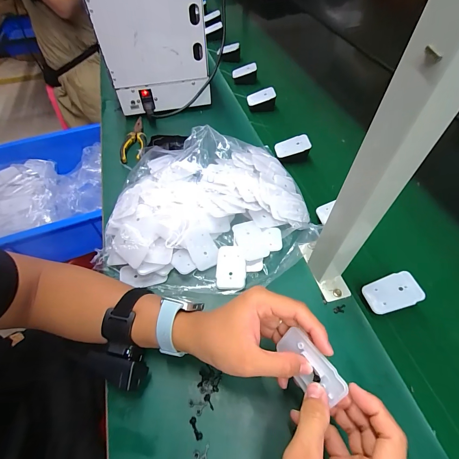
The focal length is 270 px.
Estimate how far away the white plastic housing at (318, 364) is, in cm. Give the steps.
Opposite edges: (282, 336), (339, 402)
Actual span across the view ~ 8.1 cm
Apparent span = sqrt((339 - 282)**2 + (402 - 336)**2) = 87 px
Depth = focal length * actual span / apparent span = 270 * 8.1 / 87 = 25.1 cm
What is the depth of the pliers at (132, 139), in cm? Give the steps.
Opposite edges: (142, 119), (121, 162)
Actual span across the view ~ 10.5 cm
Apparent span = sqrt((142 - 121)**2 + (162 - 119)**2) = 48 px
Depth = focal length * actual span / apparent span = 270 * 10.5 / 48 = 59.1 cm
